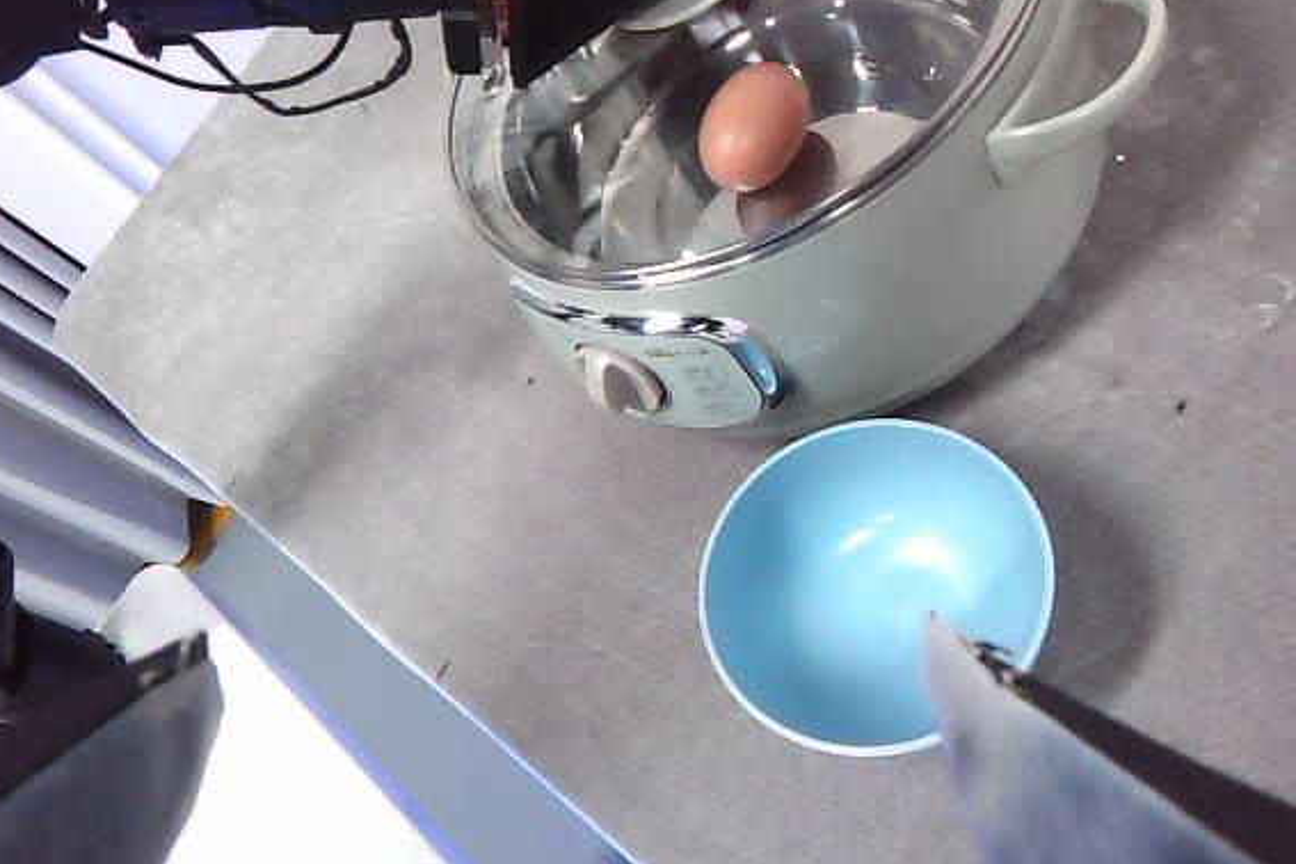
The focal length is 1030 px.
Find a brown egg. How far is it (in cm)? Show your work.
Position in the image: (755, 120)
Edge pixels: (732, 189), (774, 63)
Apparent span = √((774 − 732)² + (189 − 63)²) = 133 px
Physical span ≈ 5.4 cm
Distance from the camera = focal length × physical span / apparent span = 1030 × 5.4 / 133 = 41.8 cm
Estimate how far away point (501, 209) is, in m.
0.419
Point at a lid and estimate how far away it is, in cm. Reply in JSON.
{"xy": [892, 12], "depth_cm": 44.7}
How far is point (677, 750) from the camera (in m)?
0.415
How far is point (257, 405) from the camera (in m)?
0.654
